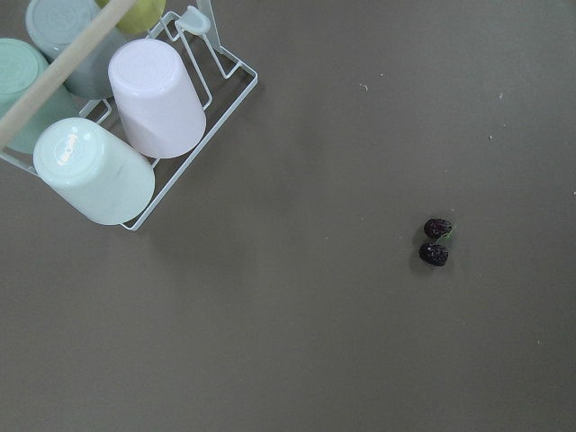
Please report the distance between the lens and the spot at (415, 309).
approx. 18 in

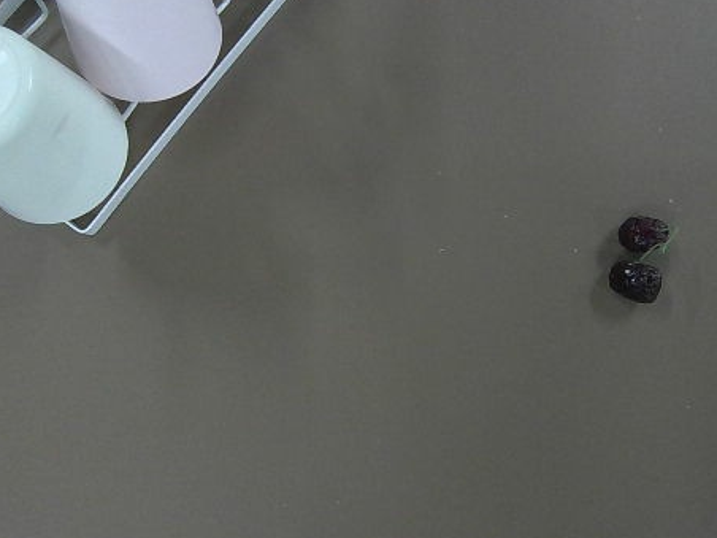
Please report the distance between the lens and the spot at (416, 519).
approx. 17 in

